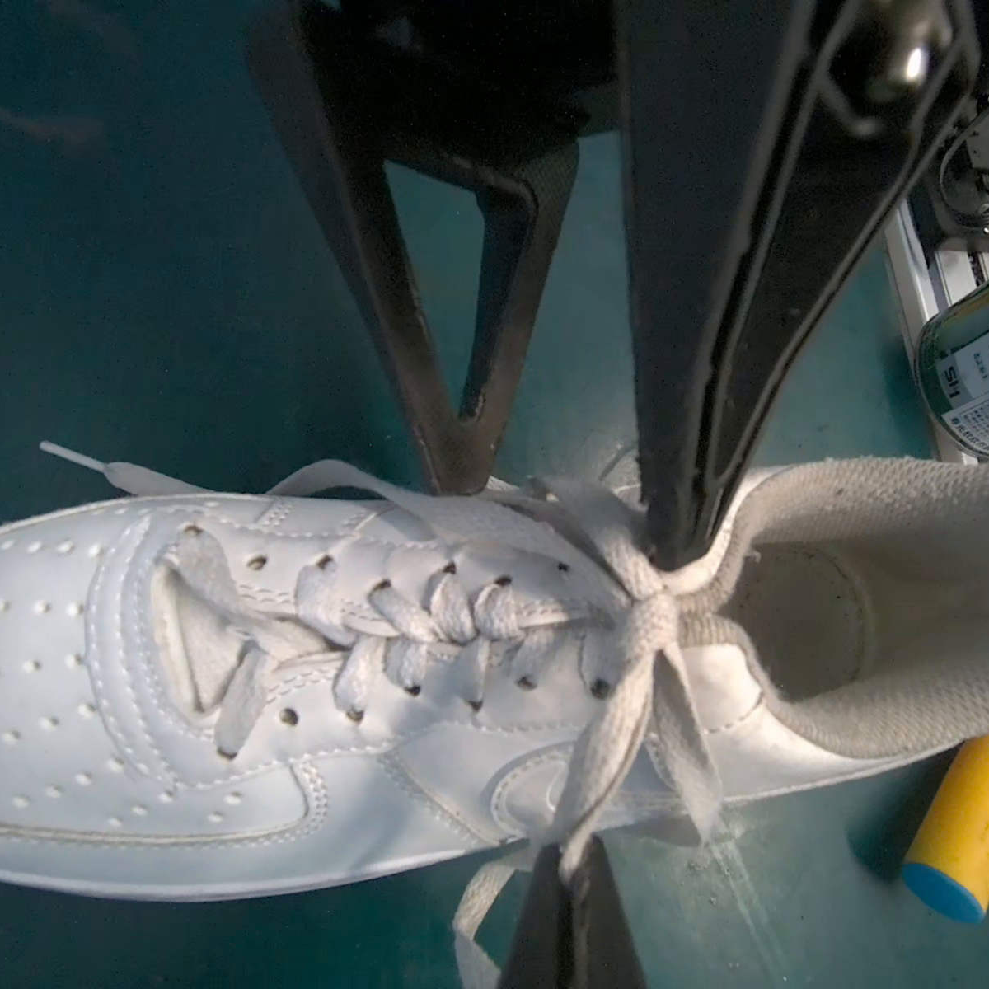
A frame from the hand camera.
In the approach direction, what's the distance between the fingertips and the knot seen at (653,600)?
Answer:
20 millimeters
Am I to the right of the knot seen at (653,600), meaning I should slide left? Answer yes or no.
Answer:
no
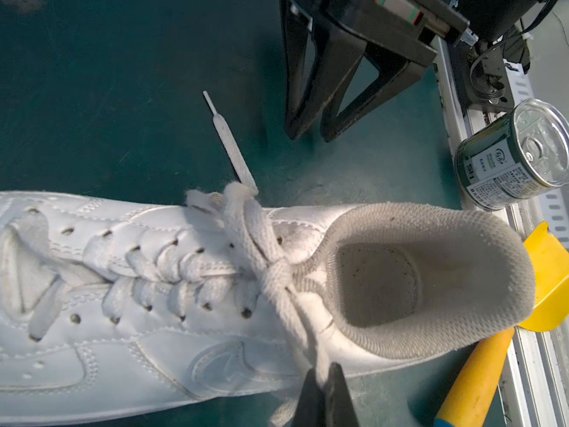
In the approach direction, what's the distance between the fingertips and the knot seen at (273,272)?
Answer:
18 millimeters
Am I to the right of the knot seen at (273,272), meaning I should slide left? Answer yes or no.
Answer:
yes
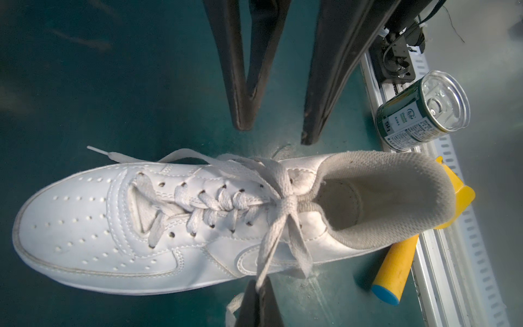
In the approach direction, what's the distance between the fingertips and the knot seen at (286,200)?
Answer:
19 millimeters
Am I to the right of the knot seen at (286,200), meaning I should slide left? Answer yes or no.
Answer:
no
